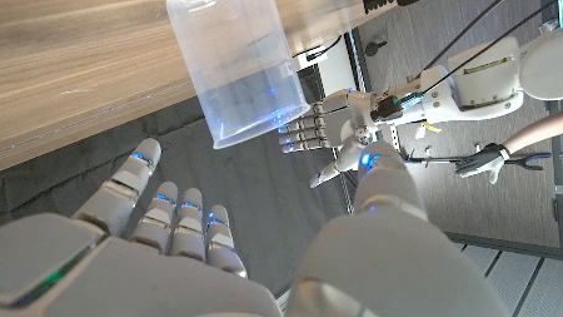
- cup (x, y): x=228, y=50
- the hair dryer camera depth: Not in frame.
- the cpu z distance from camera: Cpu not visible.
